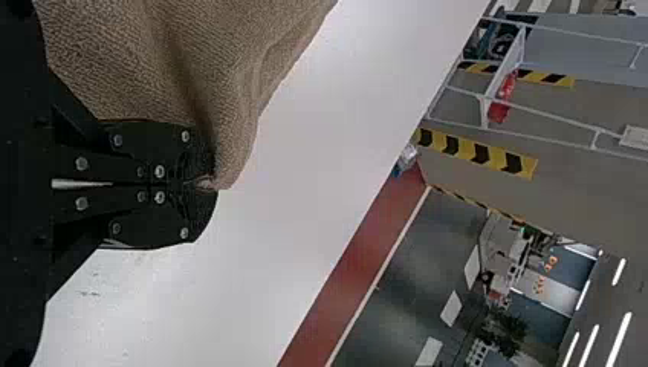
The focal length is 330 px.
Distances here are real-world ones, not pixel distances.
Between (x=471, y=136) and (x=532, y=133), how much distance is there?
1.095 ft

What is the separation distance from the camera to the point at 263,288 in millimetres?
341

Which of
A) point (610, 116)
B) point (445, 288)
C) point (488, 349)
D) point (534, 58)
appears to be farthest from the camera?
point (488, 349)

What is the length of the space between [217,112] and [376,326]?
3.491 m

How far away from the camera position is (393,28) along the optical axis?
1.184 feet

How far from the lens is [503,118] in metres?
1.866

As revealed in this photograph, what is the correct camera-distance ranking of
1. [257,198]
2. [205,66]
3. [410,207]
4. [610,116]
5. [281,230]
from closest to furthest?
1. [205,66]
2. [257,198]
3. [281,230]
4. [610,116]
5. [410,207]

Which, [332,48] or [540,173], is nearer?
[332,48]

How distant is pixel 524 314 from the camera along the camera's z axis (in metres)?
10.969

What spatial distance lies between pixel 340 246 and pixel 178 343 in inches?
8.53

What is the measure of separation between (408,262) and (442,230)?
0.805 m

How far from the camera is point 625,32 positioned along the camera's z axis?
197.9cm

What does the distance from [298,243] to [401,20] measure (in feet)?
0.892

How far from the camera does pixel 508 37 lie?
2351 mm

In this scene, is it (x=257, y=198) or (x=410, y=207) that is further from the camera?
(x=410, y=207)

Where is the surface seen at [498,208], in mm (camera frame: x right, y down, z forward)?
(1274, 200, 2475)

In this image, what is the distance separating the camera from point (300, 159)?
1.044 feet

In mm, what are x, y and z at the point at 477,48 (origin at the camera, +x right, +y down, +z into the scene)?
(1075, -969, 2384)

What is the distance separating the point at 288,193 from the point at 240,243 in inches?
2.53

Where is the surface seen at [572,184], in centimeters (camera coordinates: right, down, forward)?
(129.3, 1.1, 174.7)

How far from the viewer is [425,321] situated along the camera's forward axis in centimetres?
502.8

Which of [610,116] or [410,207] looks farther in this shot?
[410,207]

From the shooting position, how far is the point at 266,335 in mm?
372
